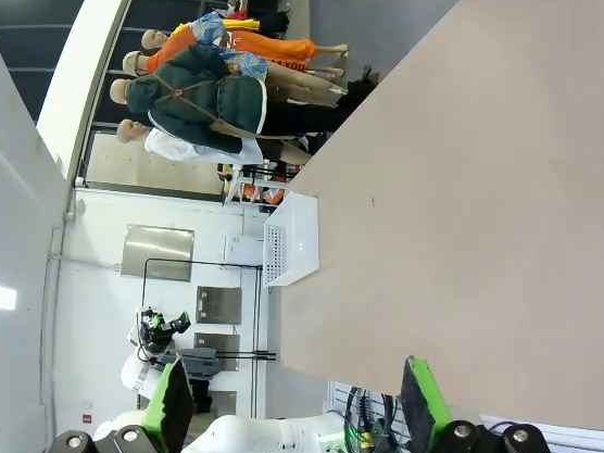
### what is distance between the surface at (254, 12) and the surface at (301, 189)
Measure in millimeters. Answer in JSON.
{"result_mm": 4932}

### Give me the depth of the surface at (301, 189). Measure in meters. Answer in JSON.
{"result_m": 1.168}

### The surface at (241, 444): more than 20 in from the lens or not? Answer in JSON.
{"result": true}

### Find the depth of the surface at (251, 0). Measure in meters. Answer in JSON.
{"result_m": 5.122}

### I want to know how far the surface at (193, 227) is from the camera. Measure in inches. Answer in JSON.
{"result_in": 167.2}

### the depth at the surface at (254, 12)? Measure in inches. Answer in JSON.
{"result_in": 199.4}

